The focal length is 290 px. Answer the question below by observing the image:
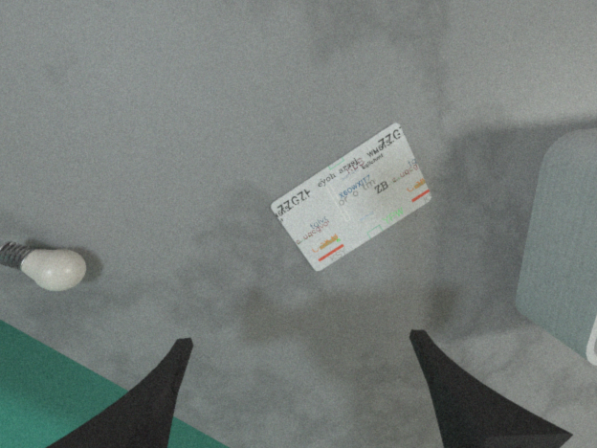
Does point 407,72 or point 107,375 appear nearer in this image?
point 407,72

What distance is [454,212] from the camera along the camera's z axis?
0.18 metres

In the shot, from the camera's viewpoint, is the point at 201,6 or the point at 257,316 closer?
the point at 201,6

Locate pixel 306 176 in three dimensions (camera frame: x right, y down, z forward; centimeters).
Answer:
(0.5, -2.7, 16.3)

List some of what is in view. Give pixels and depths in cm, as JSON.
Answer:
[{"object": "bulb", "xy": [44, 264], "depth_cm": 14.0}, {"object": "card", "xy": [353, 198], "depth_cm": 17.1}]

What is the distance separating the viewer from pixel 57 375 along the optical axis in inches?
18.30

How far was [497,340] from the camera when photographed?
0.23 m

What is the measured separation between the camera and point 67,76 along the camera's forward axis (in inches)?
5.19

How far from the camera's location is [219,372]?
200 mm

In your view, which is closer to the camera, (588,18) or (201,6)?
(201,6)

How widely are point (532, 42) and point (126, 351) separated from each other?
29.8 cm

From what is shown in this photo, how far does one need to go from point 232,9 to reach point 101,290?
0.16 m

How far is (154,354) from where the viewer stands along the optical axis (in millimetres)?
187

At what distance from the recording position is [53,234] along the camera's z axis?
154 mm

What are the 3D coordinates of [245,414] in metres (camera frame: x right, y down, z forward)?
(-0.039, 0.142, 0.216)

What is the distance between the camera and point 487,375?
0.24 m

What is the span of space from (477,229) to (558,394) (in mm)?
208

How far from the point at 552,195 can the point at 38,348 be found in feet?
2.23
